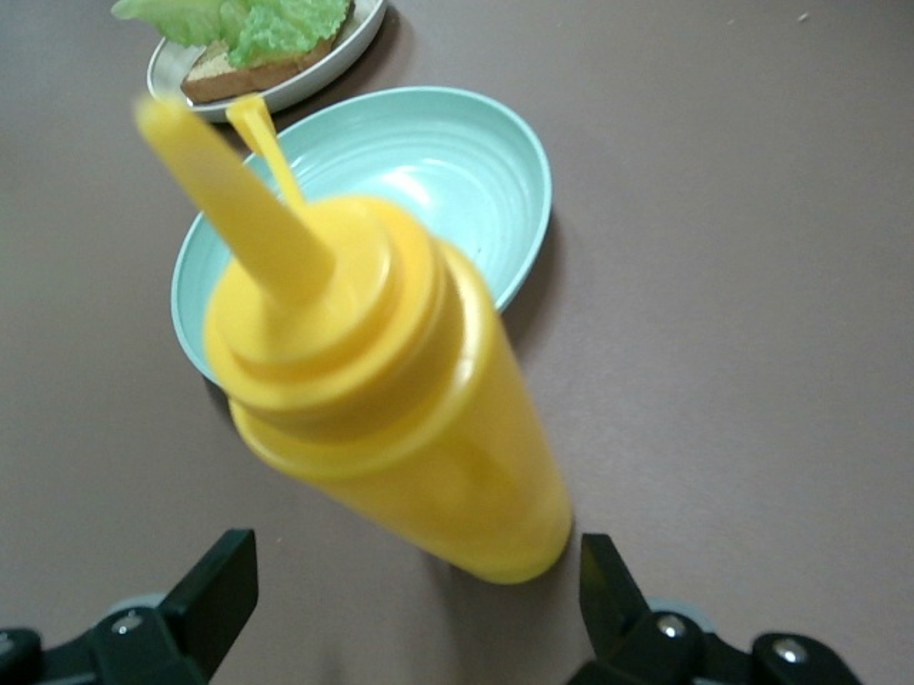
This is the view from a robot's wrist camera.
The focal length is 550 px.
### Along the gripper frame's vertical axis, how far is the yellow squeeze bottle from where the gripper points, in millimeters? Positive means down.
-67

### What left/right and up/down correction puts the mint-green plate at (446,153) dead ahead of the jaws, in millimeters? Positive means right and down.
+4, -148

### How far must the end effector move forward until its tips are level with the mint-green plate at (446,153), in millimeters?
160

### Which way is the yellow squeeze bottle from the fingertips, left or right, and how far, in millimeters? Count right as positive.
-3

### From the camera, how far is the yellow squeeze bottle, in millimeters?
74

